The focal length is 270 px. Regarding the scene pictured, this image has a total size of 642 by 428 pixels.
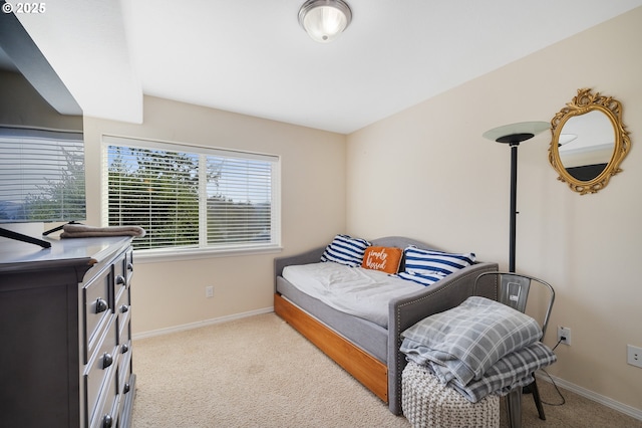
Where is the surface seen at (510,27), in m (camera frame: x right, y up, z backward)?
(1.22, 1.20, -1.75)

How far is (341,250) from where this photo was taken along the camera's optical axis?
3.47m

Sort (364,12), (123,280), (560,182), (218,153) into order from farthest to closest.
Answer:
(218,153), (560,182), (364,12), (123,280)

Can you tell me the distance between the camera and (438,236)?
276 cm

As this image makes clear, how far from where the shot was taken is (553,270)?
1.99 meters

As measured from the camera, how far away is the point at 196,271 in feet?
9.68

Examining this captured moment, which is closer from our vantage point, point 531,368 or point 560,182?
point 531,368

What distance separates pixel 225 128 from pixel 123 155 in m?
1.03

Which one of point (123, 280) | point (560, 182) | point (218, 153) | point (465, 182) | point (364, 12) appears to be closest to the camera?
point (123, 280)

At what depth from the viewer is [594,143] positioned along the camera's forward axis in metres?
1.79

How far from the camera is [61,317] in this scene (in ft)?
2.26

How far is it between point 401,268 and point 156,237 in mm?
2592

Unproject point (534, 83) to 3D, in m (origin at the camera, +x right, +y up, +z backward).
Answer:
(1.61, 0.98, -2.06)

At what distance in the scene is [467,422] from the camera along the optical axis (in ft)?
4.29

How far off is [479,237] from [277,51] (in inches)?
89.0

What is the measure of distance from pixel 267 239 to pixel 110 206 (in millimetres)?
1648

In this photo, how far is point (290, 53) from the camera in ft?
6.64

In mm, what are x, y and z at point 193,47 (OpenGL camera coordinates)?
(-916, 1189, -1952)

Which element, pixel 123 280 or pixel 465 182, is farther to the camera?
pixel 465 182

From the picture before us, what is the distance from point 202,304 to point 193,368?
88 centimetres

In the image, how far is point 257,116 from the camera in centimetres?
327

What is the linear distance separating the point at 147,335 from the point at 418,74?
352cm

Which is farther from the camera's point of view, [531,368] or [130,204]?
[130,204]
